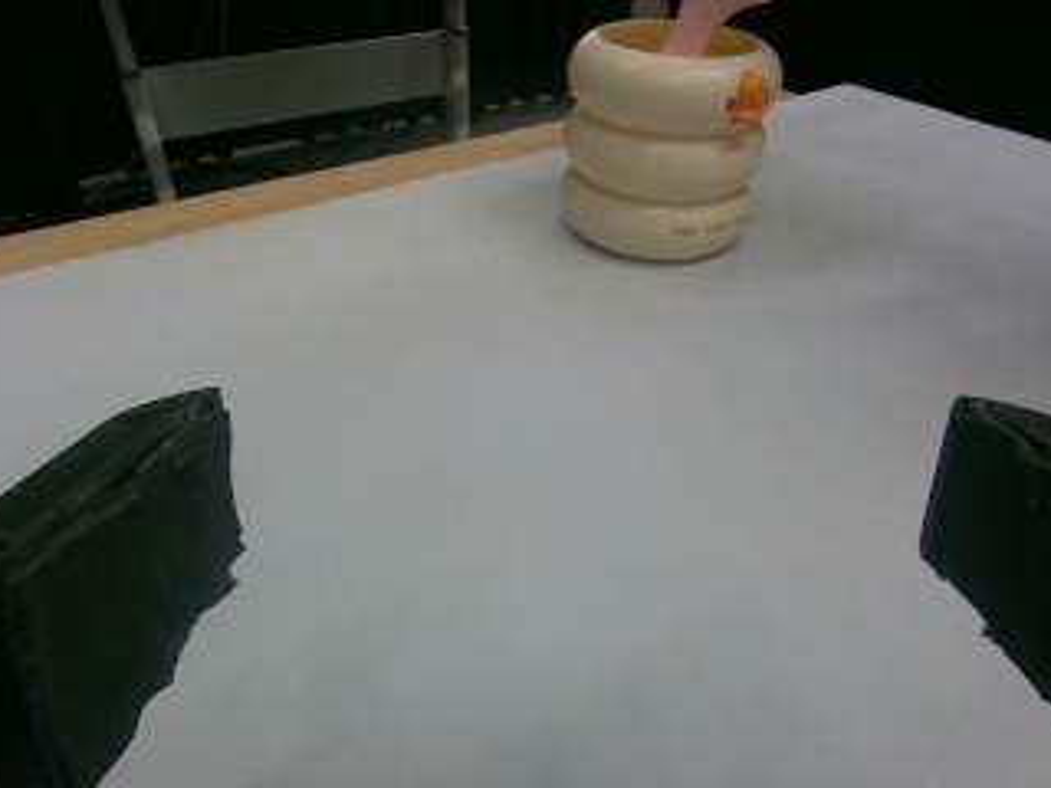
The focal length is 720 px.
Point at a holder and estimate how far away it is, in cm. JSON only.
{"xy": [668, 139], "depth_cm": 32.9}
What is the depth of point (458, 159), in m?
0.521
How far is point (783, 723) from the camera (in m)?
0.181
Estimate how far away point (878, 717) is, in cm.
18.3
